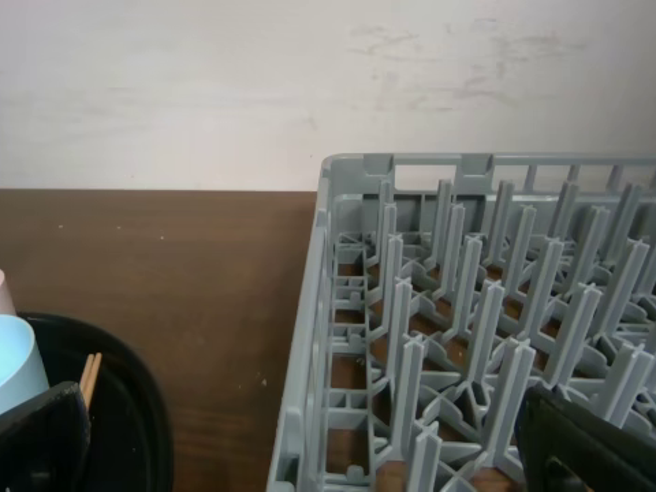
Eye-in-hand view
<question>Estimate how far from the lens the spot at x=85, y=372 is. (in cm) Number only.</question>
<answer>31.1</answer>
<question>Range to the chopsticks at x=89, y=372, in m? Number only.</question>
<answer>0.311</answer>
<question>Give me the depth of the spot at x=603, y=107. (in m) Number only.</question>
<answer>0.545</answer>
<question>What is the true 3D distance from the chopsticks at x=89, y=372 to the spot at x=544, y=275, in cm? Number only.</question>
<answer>33.3</answer>
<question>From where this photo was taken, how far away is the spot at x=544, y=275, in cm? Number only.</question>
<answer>32.1</answer>
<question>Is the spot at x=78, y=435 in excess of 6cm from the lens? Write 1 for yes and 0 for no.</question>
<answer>1</answer>
